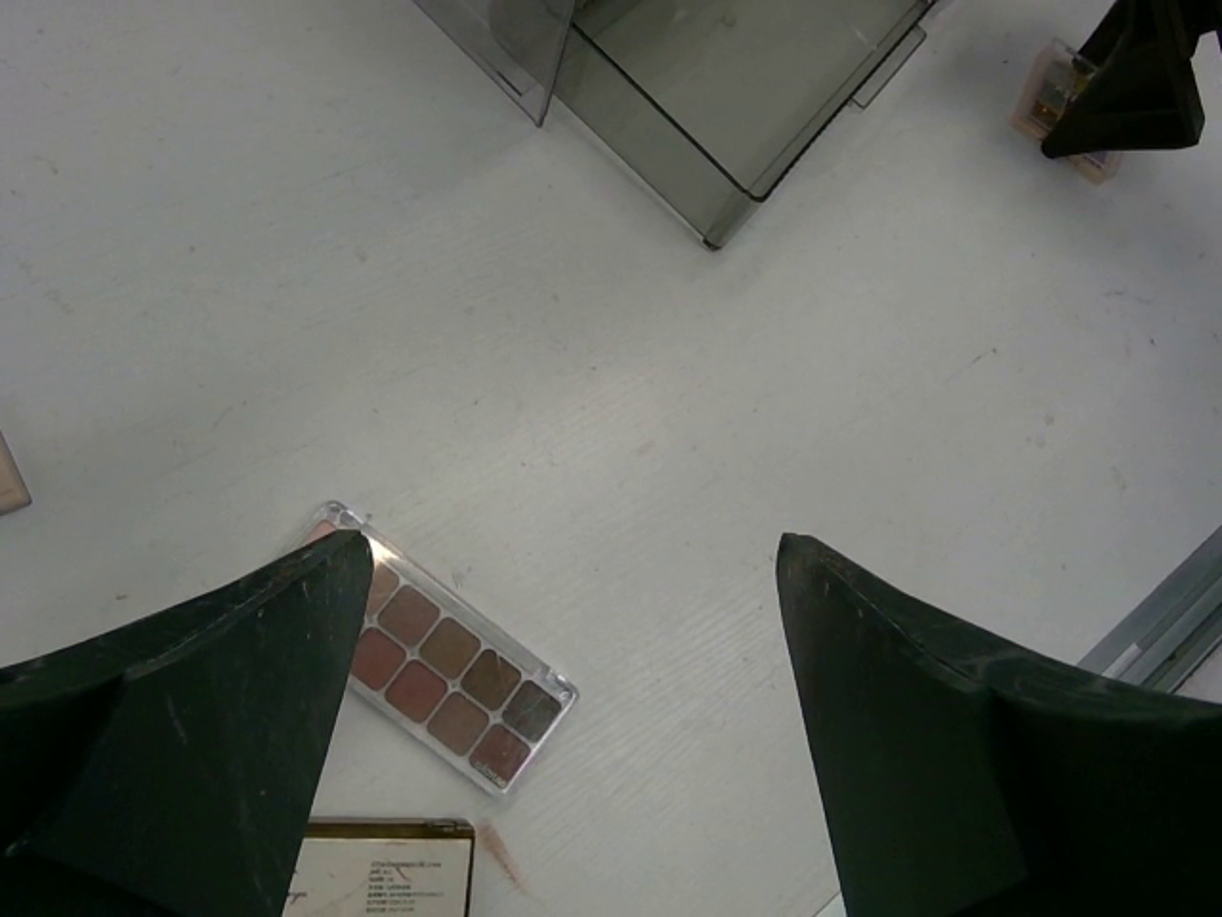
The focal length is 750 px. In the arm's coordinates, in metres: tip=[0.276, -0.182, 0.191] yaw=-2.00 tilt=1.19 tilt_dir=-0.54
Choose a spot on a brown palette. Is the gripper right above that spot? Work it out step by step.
Brown palette: at (447, 671)
Spot straight below the gripper: (477, 621)
Error right in the picture ~ -0.011 m
Error up in the picture ~ -0.021 m
Picture right, in the arm's axes = (cos(yaw), sin(yaw)) = (cos(-2.00), sin(-2.00)) = (-0.416, -0.909)
Picture up, in the arm's axes = (-sin(yaw), cos(yaw)) = (0.909, -0.416)
Move = error right * picture right + error up * picture up = -0.011 * (-0.416, -0.909) + (-0.021) * (0.909, -0.416) = (-0.015, 0.019) m
Target = tip + move = (0.276, -0.182) + (-0.015, 0.019) = (0.261, -0.163) m
Distance to move = sqrt((-0.015)**2 + 0.019**2) = 0.024 m
Lined up (within 0.02 m)? 0.024 >= 0.02, so no
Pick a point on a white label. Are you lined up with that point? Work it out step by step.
White label: at (379, 870)
Spot straight below the gripper: (477, 621)
Error right in the picture ~ -0.032 m
Error up in the picture ~ -0.091 m
Picture right, in the arm's axes = (cos(yaw), sin(yaw)) = (cos(-2.00), sin(-2.00)) = (-0.416, -0.909)
Picture up, in the arm's axes = (-sin(yaw), cos(yaw)) = (0.909, -0.416)
Move = error right * picture right + error up * picture up = -0.032 * (-0.416, -0.909) + (-0.091) * (0.909, -0.416) = (-0.069, 0.067) m
Target = tip + move = (0.276, -0.182) + (-0.069, 0.067) = (0.207, -0.115) m
Distance to move = sqrt((-0.069)**2 + 0.067**2) = 0.096 m
Lined up (within 0.02 m)? 0.096 >= 0.02, so no
